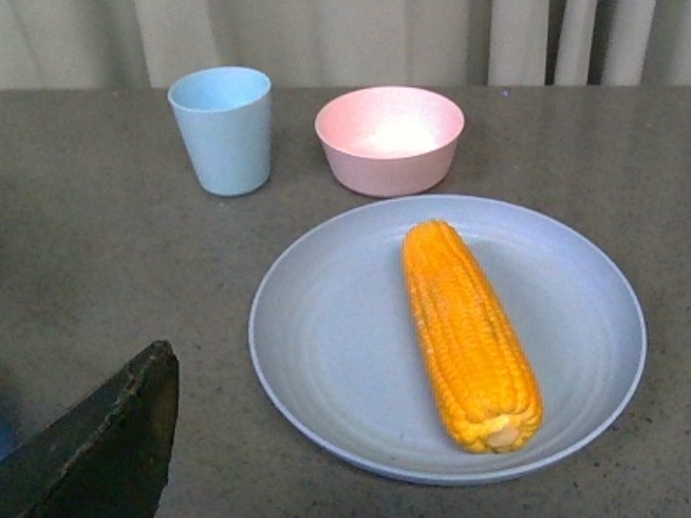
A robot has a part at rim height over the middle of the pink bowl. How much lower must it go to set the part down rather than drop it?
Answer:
Approx. 0.04 meters
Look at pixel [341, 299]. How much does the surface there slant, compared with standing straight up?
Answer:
Approx. 79 deg
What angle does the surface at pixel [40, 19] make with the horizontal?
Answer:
Approx. 86 deg
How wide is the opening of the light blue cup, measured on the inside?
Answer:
Approx. 0.07 meters
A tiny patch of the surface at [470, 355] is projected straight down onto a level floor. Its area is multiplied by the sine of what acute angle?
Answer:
Approx. 72 deg
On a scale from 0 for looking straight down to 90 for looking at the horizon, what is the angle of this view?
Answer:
Approx. 51 deg
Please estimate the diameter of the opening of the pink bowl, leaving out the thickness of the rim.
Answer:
Approx. 0.11 meters
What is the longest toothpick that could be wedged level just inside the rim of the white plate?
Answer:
Approx. 0.20 meters
